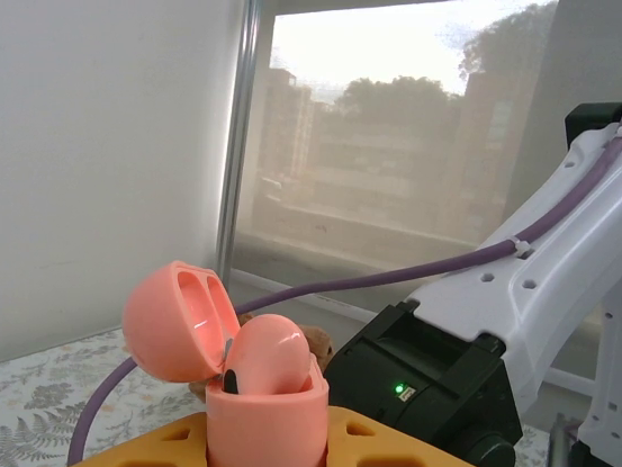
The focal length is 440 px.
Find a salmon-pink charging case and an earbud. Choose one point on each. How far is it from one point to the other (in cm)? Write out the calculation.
Salmon-pink charging case: at (267, 439), depth ~ 6.8 cm
Earbud: at (269, 355), depth ~ 7.5 cm
Difference across the image ~ 1.2 cm
Depth difference = 7.5 - 6.8 = 0.7 cm
Distance = sqrt(difference across the image**2 + depth difference**2) = sqrt(1.2**2 + 0.7**2) = 1.4 cm
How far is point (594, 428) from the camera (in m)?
0.40
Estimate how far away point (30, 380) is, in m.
0.64
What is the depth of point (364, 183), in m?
0.92
